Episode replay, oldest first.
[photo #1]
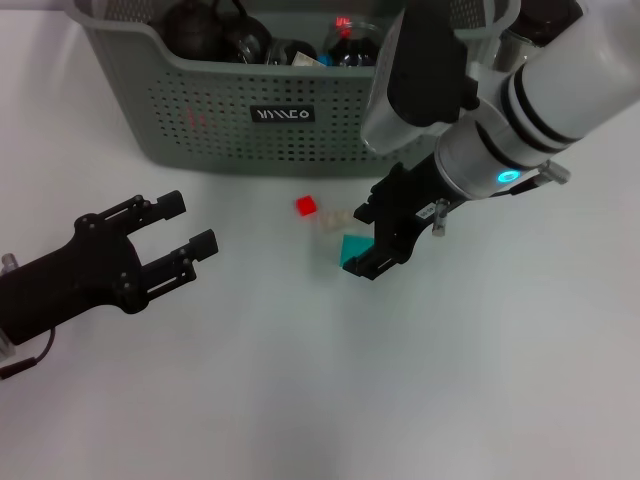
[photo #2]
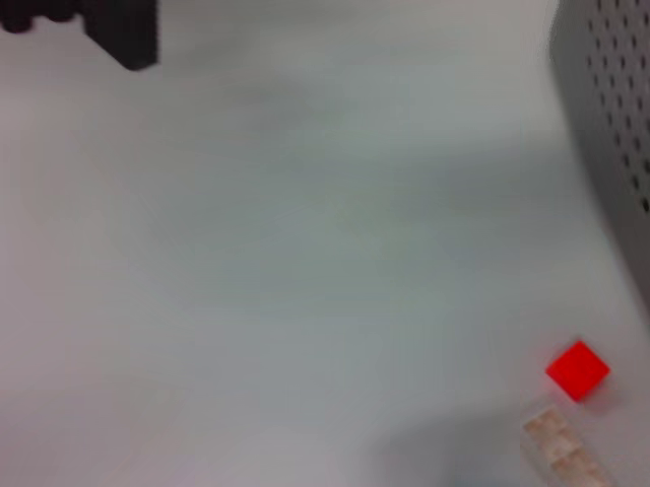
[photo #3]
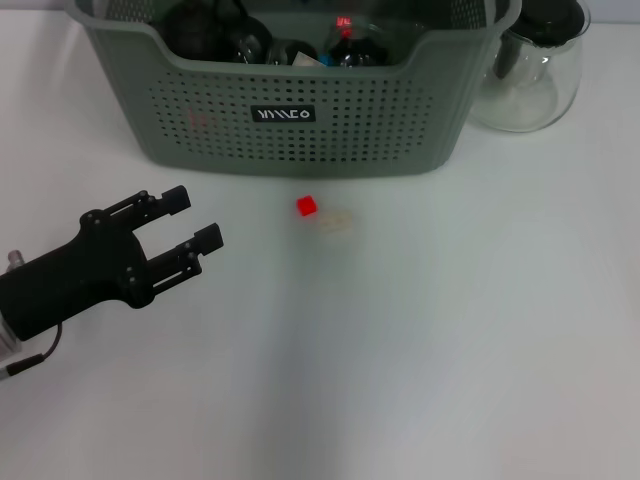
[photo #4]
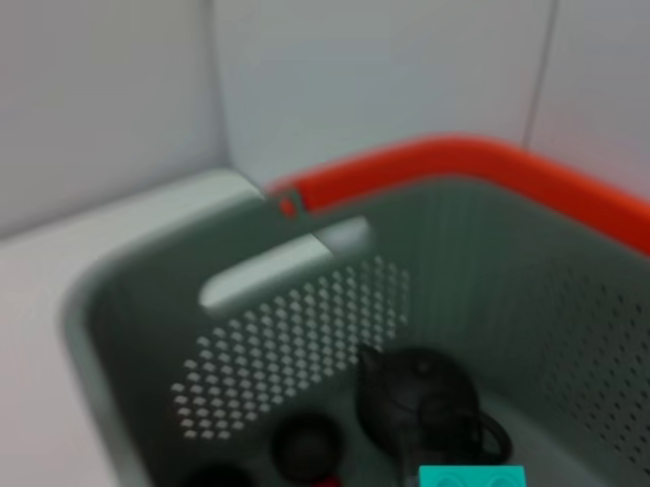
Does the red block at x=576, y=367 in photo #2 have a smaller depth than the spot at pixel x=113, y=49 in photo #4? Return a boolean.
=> true
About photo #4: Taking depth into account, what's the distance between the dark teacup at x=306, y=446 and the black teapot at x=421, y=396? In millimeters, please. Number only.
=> 85
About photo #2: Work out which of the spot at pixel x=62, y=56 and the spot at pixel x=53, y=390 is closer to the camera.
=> spot at pixel x=53, y=390
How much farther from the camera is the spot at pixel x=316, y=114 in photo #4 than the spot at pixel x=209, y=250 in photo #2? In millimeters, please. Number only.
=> 269
